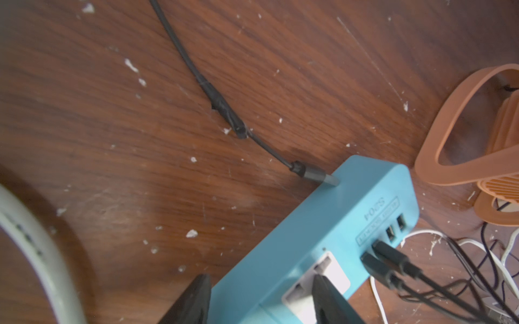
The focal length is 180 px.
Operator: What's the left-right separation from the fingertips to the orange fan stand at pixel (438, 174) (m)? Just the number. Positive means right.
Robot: +0.135
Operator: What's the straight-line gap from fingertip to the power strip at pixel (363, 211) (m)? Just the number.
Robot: 0.063
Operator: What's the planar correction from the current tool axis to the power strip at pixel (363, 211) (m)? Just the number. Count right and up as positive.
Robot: +0.056, +0.025
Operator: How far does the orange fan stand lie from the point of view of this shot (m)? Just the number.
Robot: 0.137
